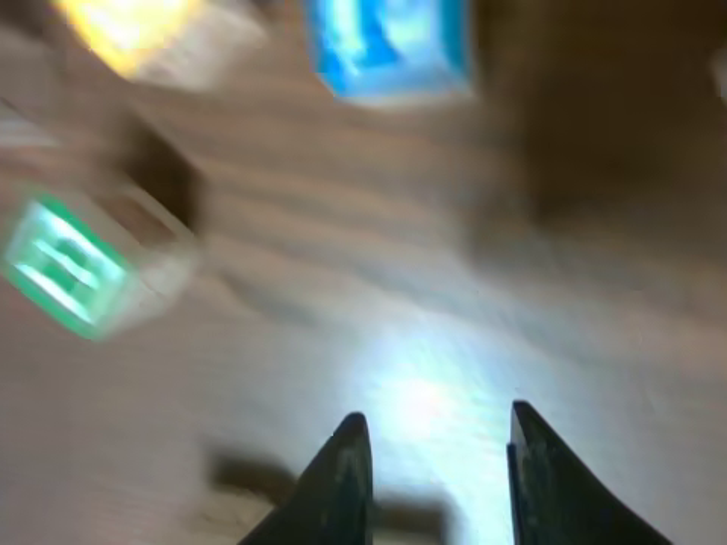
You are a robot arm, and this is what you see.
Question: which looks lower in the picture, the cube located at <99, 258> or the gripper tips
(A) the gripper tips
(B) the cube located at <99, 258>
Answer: A

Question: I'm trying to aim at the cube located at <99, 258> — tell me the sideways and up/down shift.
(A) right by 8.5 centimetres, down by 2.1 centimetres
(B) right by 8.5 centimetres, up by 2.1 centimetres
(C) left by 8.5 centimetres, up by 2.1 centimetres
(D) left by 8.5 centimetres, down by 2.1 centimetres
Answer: C

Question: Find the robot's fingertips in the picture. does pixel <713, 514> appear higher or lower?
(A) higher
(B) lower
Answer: B

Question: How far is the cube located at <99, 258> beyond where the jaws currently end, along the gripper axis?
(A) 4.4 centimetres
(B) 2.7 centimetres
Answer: A

